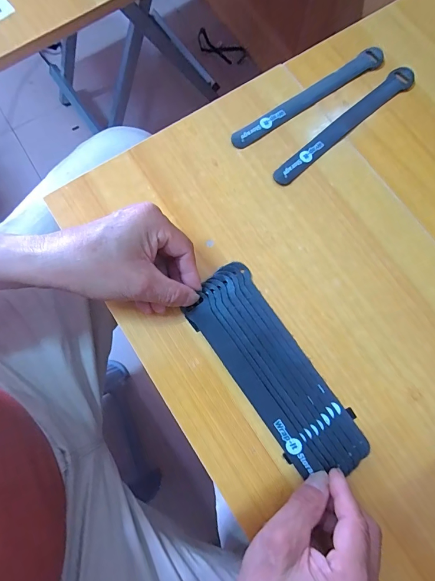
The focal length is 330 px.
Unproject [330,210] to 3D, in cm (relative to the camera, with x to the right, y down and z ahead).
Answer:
(11.3, -8.0, 33.4)

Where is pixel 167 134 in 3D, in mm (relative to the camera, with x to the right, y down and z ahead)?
(-54, -167, 358)

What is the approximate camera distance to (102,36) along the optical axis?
923 mm

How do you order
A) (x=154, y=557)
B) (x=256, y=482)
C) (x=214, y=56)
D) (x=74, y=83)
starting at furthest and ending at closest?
(x=214, y=56) → (x=74, y=83) → (x=154, y=557) → (x=256, y=482)

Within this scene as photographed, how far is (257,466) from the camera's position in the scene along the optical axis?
0.922 ft

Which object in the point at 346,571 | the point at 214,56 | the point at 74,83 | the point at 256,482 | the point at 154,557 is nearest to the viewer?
the point at 346,571

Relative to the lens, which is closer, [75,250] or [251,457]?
[75,250]

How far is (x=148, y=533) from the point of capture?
0.354m

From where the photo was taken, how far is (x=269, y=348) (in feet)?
0.982

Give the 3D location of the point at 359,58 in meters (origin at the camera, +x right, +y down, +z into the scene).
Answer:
(0.160, -0.260, 0.375)

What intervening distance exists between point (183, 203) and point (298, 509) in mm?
281

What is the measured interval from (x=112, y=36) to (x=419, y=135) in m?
0.961

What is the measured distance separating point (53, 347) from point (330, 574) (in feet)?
1.052

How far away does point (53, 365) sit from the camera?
1.224 feet

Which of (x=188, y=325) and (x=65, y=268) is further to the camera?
(x=188, y=325)

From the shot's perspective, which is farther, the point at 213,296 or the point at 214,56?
the point at 214,56

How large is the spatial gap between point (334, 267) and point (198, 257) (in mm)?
132

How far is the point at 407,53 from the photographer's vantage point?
1.268 ft

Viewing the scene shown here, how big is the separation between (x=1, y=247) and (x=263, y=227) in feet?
0.731

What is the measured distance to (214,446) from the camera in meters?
0.287

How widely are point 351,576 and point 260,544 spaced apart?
0.191 feet

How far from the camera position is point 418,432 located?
289 mm

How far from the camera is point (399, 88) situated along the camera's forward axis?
1.211ft
